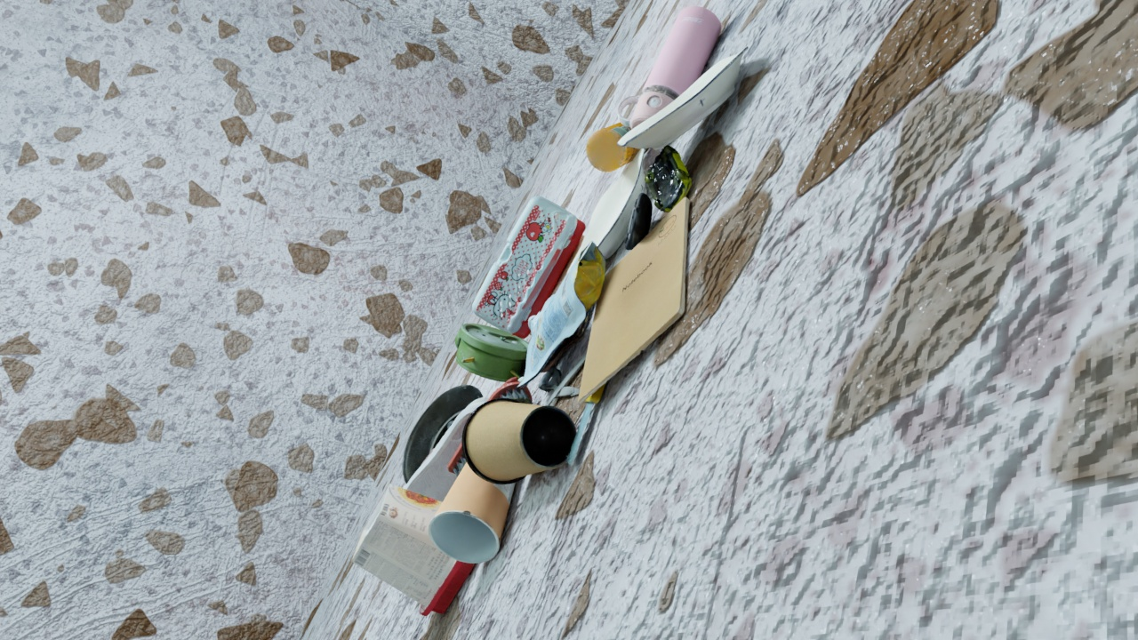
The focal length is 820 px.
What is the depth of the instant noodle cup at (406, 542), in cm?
96.5
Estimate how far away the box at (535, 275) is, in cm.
121.4
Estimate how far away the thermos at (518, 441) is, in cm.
84.0
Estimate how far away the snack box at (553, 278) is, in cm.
125.1
